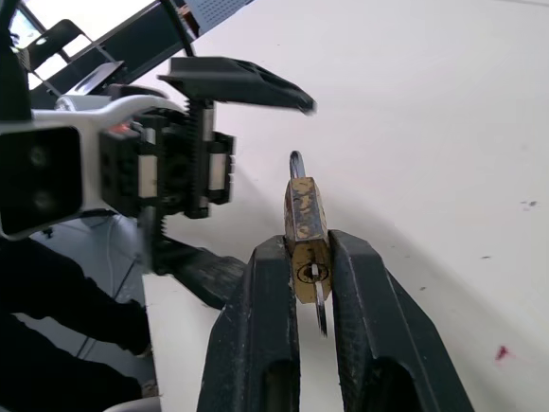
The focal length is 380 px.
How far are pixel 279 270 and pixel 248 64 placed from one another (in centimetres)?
11.0

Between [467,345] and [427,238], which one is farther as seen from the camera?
[427,238]

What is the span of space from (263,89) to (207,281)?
85 mm

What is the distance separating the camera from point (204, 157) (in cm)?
17.5

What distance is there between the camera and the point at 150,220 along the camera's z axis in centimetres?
16.3

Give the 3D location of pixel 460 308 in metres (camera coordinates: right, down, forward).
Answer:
(0.090, 0.050, 0.180)

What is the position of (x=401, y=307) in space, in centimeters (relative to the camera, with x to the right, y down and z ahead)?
(2.3, 1.8, 6.7)

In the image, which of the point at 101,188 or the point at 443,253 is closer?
the point at 101,188

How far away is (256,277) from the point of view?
0.07m

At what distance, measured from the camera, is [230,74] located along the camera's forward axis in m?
0.15

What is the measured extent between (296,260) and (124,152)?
0.10 m

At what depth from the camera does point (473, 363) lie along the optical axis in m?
0.16

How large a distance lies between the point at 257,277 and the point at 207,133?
113 mm

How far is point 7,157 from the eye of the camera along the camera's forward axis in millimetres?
128

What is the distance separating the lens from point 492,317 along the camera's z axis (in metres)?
0.17

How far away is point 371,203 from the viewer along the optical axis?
24.5cm

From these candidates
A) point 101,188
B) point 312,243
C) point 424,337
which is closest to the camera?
point 424,337
